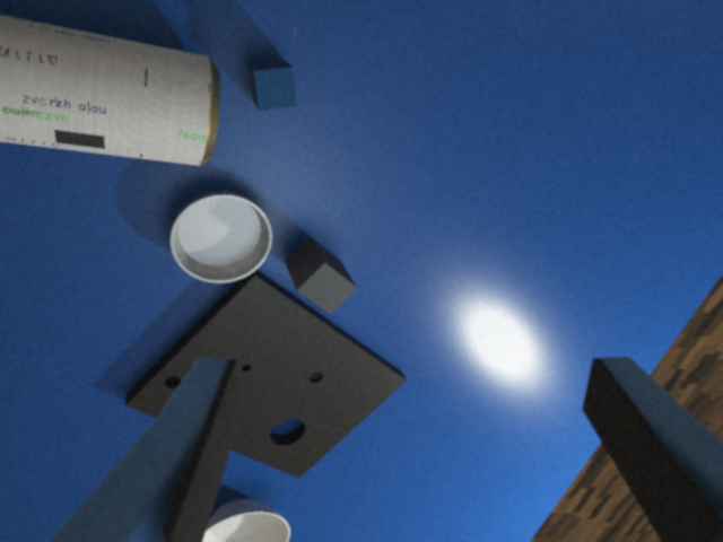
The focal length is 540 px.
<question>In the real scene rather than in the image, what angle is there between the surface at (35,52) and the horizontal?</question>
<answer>about 43°</answer>
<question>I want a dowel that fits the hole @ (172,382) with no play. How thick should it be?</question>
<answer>about 11 millimeters</answer>
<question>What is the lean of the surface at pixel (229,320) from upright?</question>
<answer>about 90°</answer>
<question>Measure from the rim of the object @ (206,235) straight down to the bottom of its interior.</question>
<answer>about 12 millimeters</answer>
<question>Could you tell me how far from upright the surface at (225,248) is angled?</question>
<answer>about 90°</answer>
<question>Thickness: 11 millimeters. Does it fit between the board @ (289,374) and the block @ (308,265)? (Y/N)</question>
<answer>Y</answer>
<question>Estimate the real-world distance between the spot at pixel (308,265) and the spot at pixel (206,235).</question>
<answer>about 65 millimeters</answer>
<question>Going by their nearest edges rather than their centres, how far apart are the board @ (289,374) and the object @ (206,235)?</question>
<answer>about 6 millimeters</answer>
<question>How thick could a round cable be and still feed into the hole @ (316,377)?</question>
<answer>about 11 millimeters</answer>
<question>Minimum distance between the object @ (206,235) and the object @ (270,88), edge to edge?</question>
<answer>about 52 millimeters</answer>
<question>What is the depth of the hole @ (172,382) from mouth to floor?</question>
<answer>about 7 millimeters</answer>
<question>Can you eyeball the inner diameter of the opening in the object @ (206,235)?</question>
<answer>about 56 millimeters</answer>
